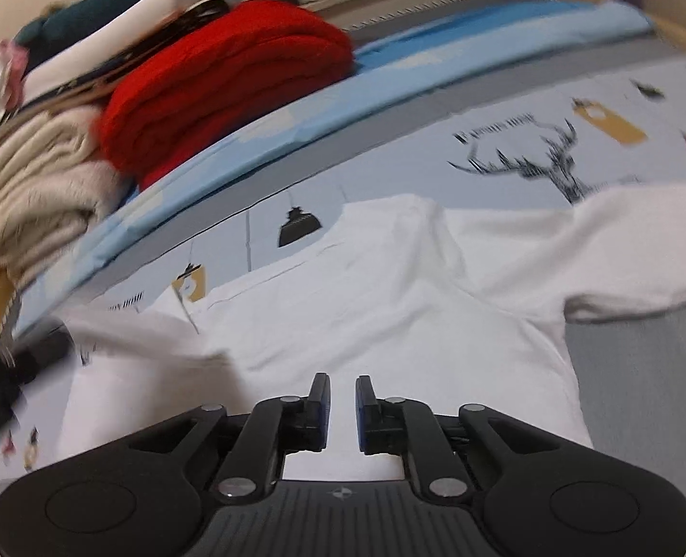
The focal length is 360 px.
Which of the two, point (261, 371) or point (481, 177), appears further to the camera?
point (481, 177)

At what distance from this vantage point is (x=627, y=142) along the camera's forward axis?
0.329 m

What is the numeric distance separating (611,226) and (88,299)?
2.682 feet

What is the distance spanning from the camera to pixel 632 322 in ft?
0.711

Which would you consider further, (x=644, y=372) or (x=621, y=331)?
(x=621, y=331)

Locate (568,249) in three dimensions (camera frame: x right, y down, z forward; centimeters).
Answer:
(20.5, -2.9, 28.1)

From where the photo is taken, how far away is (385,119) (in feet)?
1.776

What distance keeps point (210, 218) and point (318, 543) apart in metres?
0.563

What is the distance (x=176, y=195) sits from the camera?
24.17 inches

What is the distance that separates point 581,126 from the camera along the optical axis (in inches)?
14.73

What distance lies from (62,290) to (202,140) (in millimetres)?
468

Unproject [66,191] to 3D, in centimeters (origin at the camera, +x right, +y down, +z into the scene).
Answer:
(-64.5, -21.6, 64.2)

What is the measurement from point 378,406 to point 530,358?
0.192 m

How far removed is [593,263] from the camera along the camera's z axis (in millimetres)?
262

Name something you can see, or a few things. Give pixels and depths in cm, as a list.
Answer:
- small white long-sleeved shirt (395, 295): 32.3 cm
- folded red blanket (222, 74): 60.7 cm

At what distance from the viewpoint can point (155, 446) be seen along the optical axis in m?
0.069

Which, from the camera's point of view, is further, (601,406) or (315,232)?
(315,232)

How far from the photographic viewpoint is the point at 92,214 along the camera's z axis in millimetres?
708
